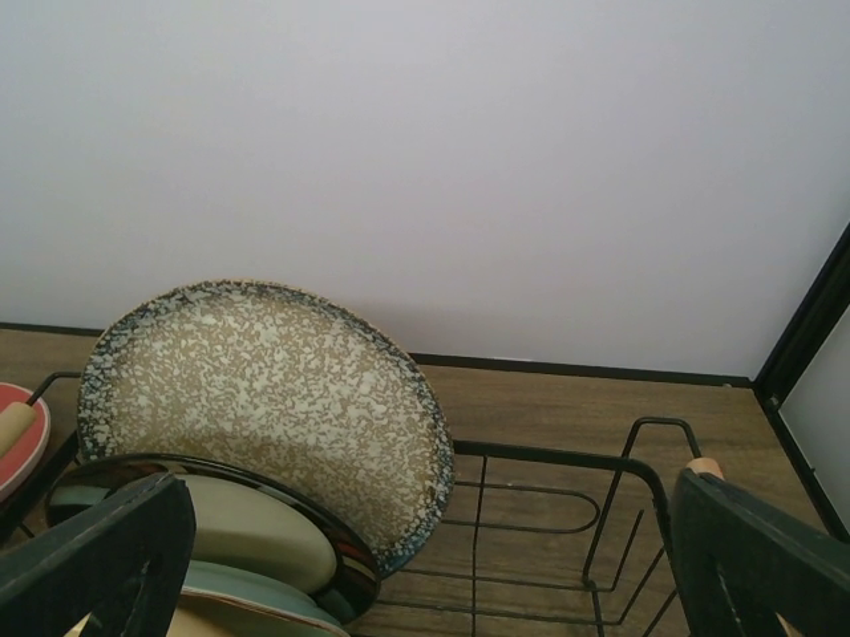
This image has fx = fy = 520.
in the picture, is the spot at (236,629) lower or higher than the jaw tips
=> lower
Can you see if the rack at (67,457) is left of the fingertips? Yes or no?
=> yes
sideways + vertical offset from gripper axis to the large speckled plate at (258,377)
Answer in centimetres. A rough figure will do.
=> left by 12 centimetres, down by 12 centimetres
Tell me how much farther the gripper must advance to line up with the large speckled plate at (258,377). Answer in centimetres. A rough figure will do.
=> 23 centimetres
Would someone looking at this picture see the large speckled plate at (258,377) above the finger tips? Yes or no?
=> yes
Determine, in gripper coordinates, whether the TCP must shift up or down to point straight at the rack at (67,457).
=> down
